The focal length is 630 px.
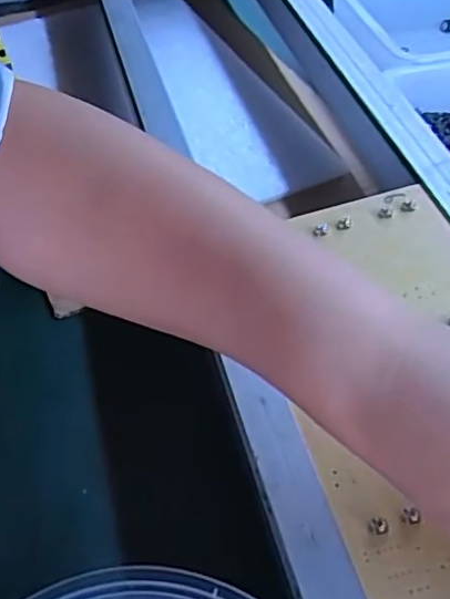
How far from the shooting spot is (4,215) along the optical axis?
0.728 ft

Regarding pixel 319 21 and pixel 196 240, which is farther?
pixel 319 21

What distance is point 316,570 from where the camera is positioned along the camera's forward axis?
0.245 meters

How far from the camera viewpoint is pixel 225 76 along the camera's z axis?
49.8 cm

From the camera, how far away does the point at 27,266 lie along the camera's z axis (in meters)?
0.243

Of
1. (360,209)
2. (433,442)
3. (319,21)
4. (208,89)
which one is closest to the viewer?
(433,442)

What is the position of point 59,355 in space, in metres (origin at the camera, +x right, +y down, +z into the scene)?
(-0.095, 0.031, 0.353)

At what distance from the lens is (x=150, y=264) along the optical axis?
0.698 ft

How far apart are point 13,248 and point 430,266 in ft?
0.657

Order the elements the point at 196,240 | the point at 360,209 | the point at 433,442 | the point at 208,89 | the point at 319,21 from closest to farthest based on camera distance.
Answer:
the point at 433,442, the point at 196,240, the point at 360,209, the point at 319,21, the point at 208,89

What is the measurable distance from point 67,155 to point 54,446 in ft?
0.577

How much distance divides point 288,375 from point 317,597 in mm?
91

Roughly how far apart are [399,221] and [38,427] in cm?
21.8

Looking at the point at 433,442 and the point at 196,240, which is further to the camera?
the point at 196,240

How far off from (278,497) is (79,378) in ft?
0.462

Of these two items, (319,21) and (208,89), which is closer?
(319,21)

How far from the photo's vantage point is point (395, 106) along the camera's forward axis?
377mm

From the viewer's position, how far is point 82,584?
21.2 centimetres

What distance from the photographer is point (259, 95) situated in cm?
47.7

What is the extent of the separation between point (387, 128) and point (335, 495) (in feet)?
0.668

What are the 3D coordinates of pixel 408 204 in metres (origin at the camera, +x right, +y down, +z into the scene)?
(0.093, -0.051, 0.335)

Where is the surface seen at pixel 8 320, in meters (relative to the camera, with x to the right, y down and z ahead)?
(-0.124, 0.012, 0.349)

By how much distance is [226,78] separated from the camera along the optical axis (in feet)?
1.631
